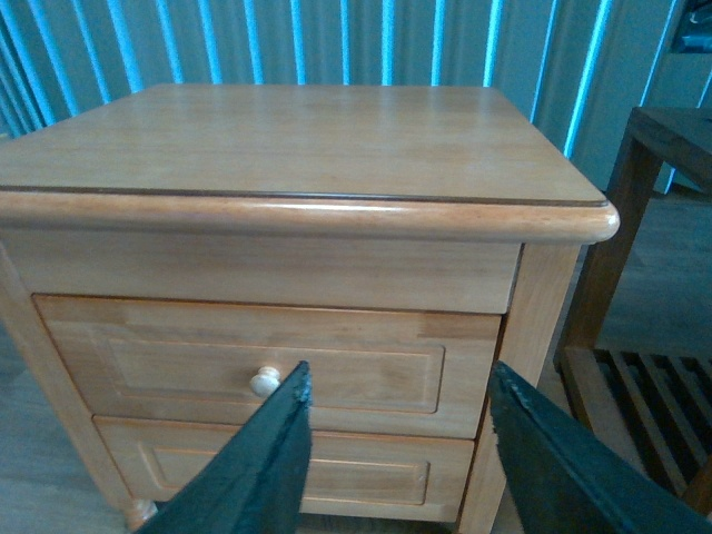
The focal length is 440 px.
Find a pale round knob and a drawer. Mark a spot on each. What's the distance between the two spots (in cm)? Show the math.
Pale round knob: at (263, 384), depth ≈ 35.8 cm
Drawer: at (394, 372), depth ≈ 36.3 cm
Offset in the image plane ≈ 10.7 cm
Depth offset = 36.3 − 35.8 = 0.5 cm
Distance = √(offset in the image plane² + depth offset²) = √(10.7² + 0.5²) = 10.7 cm
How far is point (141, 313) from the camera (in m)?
0.351
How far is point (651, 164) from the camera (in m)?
0.596
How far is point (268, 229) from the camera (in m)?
0.288
